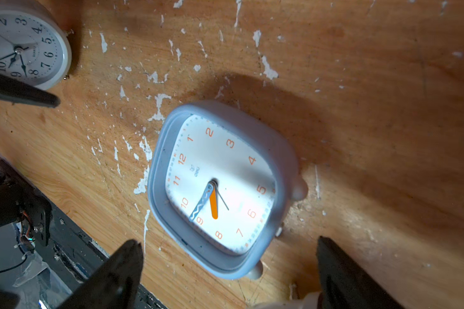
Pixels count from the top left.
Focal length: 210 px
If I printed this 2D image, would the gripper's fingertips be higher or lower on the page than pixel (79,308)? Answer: higher
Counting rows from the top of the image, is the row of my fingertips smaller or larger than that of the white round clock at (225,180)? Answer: larger
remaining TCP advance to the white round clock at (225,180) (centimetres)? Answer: 4.4
